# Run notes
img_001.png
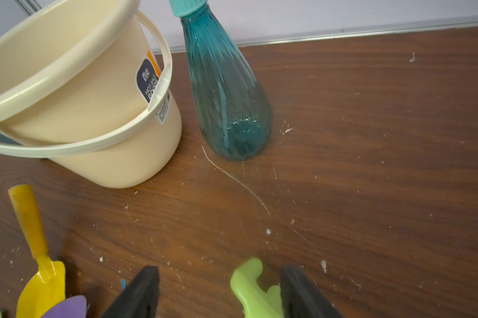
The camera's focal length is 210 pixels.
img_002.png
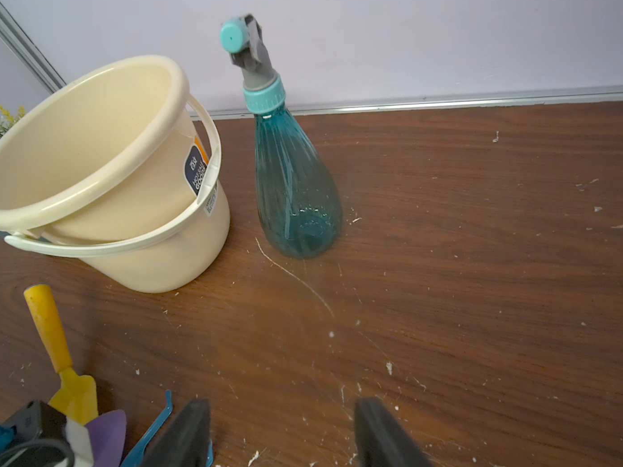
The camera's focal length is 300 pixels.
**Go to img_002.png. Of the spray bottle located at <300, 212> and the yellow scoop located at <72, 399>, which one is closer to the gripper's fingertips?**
the spray bottle

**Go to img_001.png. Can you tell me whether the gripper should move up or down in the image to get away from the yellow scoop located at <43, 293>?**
up

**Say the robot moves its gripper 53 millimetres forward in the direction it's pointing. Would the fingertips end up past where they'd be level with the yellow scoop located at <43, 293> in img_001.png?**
nope

